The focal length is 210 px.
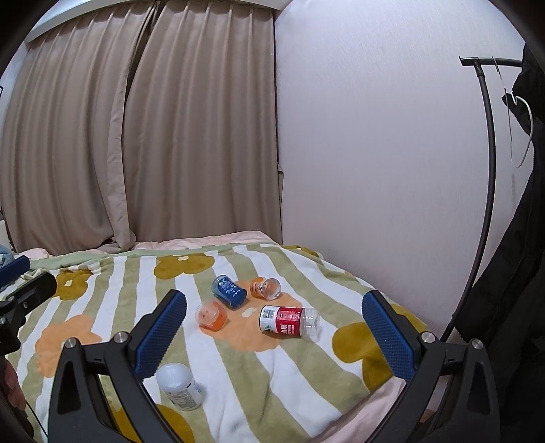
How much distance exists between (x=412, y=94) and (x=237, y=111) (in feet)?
3.313

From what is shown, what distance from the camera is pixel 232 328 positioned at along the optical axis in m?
0.440

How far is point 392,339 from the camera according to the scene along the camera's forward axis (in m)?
0.075

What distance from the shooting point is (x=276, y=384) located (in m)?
0.289

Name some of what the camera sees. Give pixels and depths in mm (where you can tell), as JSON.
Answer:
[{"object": "small orange-printed clear cup", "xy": [266, 288]}, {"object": "blue can", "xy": [229, 292], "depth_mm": 509}, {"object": "translucent orange plastic cup", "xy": [211, 315], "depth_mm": 445}, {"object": "red-labelled clear bottle", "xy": [290, 321]}]

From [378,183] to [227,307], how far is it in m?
0.599

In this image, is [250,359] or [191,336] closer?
[250,359]

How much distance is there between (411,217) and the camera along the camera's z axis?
0.528 m

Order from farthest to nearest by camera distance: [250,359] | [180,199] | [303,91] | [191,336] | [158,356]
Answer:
[180,199] → [303,91] → [191,336] → [250,359] → [158,356]

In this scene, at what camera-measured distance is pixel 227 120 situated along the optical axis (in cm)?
112.0

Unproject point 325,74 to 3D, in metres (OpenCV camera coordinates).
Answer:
(0.224, -0.697, 0.736)

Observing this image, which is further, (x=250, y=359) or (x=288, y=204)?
(x=288, y=204)

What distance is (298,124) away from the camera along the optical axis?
3.337 feet

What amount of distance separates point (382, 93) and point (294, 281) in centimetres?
67.3

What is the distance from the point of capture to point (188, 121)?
103.0 cm

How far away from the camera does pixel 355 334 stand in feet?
1.273

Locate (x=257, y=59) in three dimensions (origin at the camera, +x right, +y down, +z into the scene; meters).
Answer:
(-0.119, -1.122, 1.050)

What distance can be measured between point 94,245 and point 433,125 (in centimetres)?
153.9
